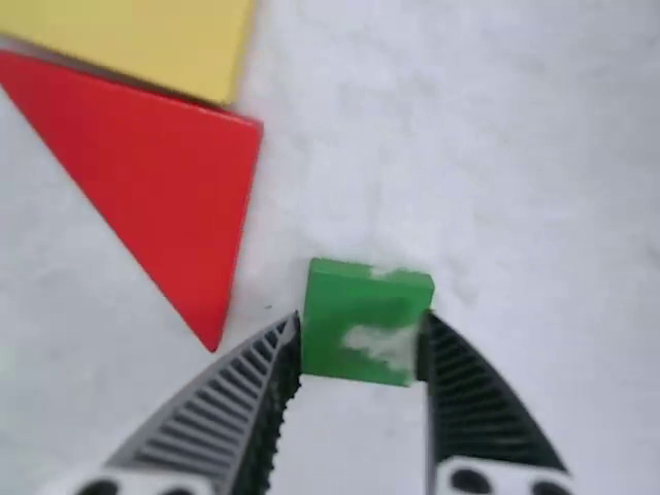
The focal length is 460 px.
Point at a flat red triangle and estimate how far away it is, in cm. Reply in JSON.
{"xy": [155, 175], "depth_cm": 11.7}
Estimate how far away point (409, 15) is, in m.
0.111
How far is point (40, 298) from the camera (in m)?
0.146
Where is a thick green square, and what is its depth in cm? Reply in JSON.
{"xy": [366, 310], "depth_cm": 12.5}
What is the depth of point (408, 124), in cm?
12.1
